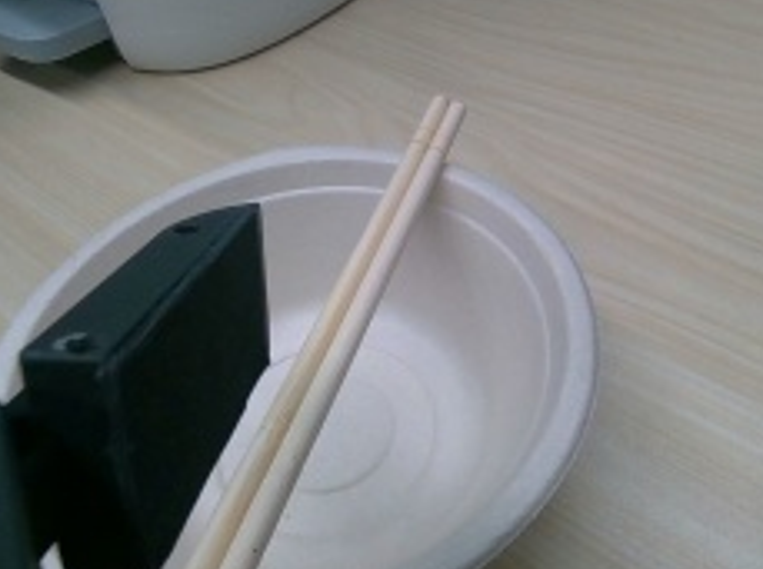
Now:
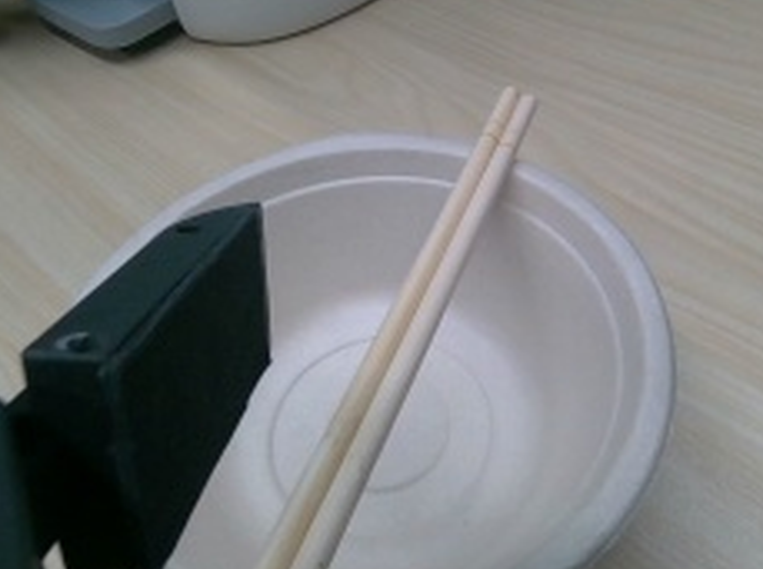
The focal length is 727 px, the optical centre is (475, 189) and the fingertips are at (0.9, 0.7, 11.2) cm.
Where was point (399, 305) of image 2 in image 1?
[330, 305]
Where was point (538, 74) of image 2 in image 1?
[474, 86]
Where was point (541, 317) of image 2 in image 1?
[477, 312]
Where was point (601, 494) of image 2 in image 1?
[528, 467]
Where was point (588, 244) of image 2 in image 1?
[515, 239]
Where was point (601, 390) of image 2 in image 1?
[532, 375]
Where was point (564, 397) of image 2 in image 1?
[501, 387]
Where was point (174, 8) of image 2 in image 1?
[111, 34]
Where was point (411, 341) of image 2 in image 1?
[343, 337]
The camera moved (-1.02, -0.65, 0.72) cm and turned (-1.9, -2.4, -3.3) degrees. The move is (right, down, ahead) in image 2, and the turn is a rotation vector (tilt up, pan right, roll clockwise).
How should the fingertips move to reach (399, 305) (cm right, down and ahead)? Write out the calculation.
Same point in image 1: (330, 305)
Lens distortion: small
Corrected for the turn = (330, 305) rotated by (1.9, 2.4, 3.3) degrees = (356, 272)
Shift in x = 356 - 399 = -43 px
Pixels from centre = 356 - 475 = -119 px
Depth = (focal length * move right - pixels from centre * move ahead) / shift = (727 * (-1.02) - (-119) * 0.72) / (-43) = (-741.54 - (-85.68)) / (-43) = -655.86 / (-43) = 15.3 cm
Right of the camera = (x - centre x) * depth / focal length = (399 - 475) * 15.3 / 727 = -1.6 cm
Down from the camera = (y - centre y) * depth / focal length = (305 - 189) * 15.3 / 727 = 2.4 cm
From the fingertips = (right, down, depth) - fingertips = (-1.6, 2.4, 15.3) - (0.9, 0.7, 11.2) = (-2.5, 1.7, 4.1) cm
If I closed now, would that point be between the fingertips? no
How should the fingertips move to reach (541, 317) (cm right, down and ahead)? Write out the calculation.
Same point in image 1: (477, 312)
Lens distortion: small
Corrected for the turn = (477, 312) rotated by (1.9, 2.4, 3.3) degrees = (501, 288)
Shift in x = 501 - 541 = -40 px
Pixels from centre = 501 - 475 = 26 px
Depth = (focal length * move right - pixels from centre * move ahead) / shift = (727 * (-1.02) - 26 * 0.72) / (-40) = (-741.54 - 18.72) / (-40) = -760.26 / (-40) = 19.0 cm
Right of the camera = (x - centre x) * depth / focal length = (541 - 475) * 19.0 / 727 = 1.7 cm
Down from the camera = (y - centre y) * depth / focal length = (317 - 189) * 19.0 / 727 = 3.3 cm
From the fingertips = (right, down, depth) - fingertips = (1.7, 3.3, 19.0) - (0.9, 0.7, 11.2) = (0.8, 2.6, 7.8) cm
If I closed now, would that point be between the fingertips? no
